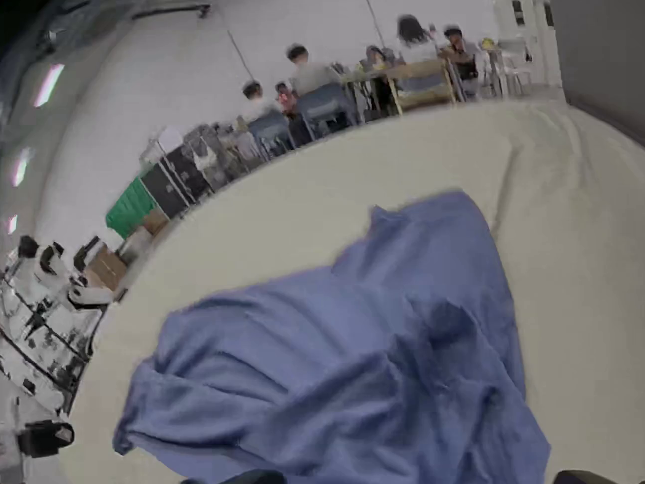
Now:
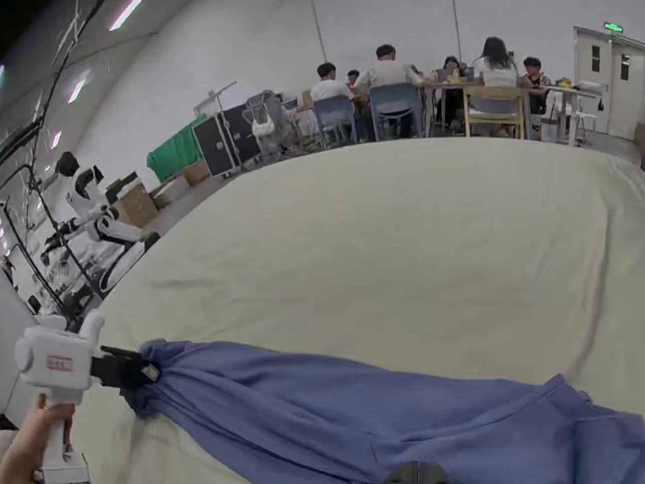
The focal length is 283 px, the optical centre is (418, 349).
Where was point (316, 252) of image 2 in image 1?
[240, 270]
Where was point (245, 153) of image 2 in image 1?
[196, 189]
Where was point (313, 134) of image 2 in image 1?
[257, 155]
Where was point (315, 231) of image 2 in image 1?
[241, 251]
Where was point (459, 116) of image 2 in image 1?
[391, 101]
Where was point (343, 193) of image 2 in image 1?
[266, 208]
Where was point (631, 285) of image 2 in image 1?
[535, 212]
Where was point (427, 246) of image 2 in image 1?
[327, 235]
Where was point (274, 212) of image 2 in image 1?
[212, 243]
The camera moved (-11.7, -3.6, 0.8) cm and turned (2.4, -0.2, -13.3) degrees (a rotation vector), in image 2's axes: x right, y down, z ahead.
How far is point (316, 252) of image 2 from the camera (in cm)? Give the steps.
Same point in image 1: (240, 270)
Lens distortion: too large to triangulate
Estimated depth ≈ 46.5 cm
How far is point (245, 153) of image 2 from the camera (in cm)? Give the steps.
Same point in image 1: (196, 189)
Lens distortion: too large to triangulate
Estimated depth ≈ 372.4 cm
